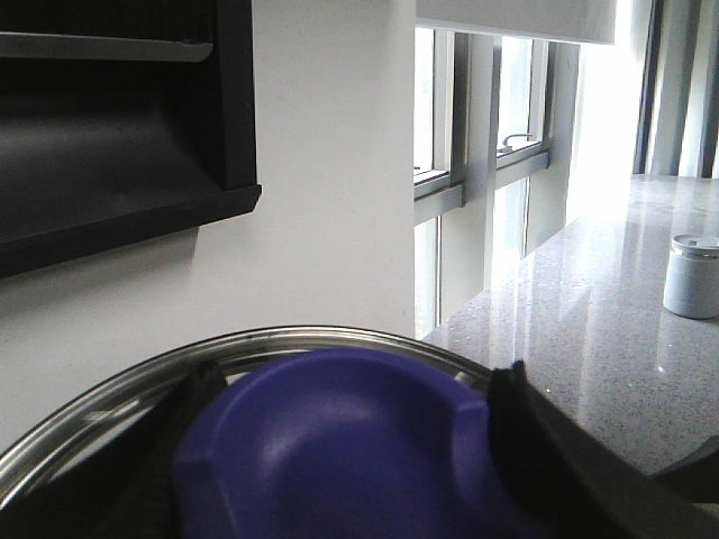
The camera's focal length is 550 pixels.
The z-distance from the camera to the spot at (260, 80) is 20.1 inches.
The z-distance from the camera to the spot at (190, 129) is 16.3 inches.
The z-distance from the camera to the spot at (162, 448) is 3.1 inches.
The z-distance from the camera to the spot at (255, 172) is 17.1 inches.
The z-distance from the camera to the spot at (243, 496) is 3.5 inches.
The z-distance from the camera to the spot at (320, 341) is 7.4 inches.
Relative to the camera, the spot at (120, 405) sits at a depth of 6.4 inches.
